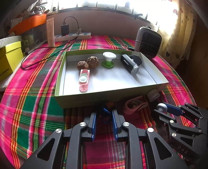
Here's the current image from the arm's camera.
- Depth-wise, which is further back, the shallow green-rimmed box at pixel (60, 72) or point (122, 148)? Use a full sentence.
- Of the shallow green-rimmed box at pixel (60, 72) and point (122, 148), the one farther from the camera is the shallow green-rimmed box at pixel (60, 72).
- Depth-wise, which is further back, the black-and-silver light at pixel (129, 64) or point (117, 146)? Use a full sentence.
- Of the black-and-silver light at pixel (129, 64) and point (117, 146), the one farther from the camera is the black-and-silver light at pixel (129, 64).
- Depth-wise, which is further back, the pink case at pixel (83, 80) or the tube at pixel (50, 32)? Use a full sentence.
- Of the pink case at pixel (83, 80) and the tube at pixel (50, 32), the one farther from the camera is the tube.
- Depth-wise, which is further back, the green-and-white spool at pixel (108, 59) or point (131, 109)? Use a full sentence.
- Of the green-and-white spool at pixel (108, 59) and point (131, 109), the one farther from the camera is the green-and-white spool at pixel (108, 59).
- Depth-wise, which is further back, point (145, 137) or point (135, 61)? Use a full sentence.
- Of point (145, 137) and point (135, 61), the one farther from the camera is point (135, 61).
